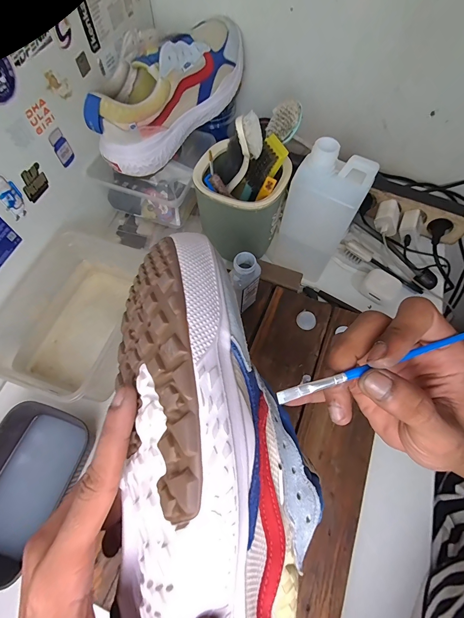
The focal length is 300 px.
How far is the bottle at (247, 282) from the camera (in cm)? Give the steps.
Edges: (252, 254), (241, 313)
Real size across the line of sight ≈ 7.9 cm
Size in pixels = √((252 − 241)² + (313 − 254)²) = 60 px
Distance from the camera = focal length × real size / size in pixels = 300 × 7.9 / 60 = 39.5 cm
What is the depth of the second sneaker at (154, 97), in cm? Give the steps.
Edges: (100, 154), (237, 24)
Real size across the line of sight ≈ 27.5 cm
Size in pixels = √((237 − 100)² + (154 − 24)²) = 189 px
Distance from the camera = focal length × real size / size in pixels = 300 × 27.5 / 189 = 43.7 cm
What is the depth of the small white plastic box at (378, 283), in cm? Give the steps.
Edges: (364, 277), (397, 296)
Real size across the line of sight ≈ 6.1 cm
Size in pixels = √((397 − 364)² + (296 − 277)²) = 38 px
Distance from the camera = focal length × real size / size in pixels = 300 × 6.1 / 38 = 48.2 cm
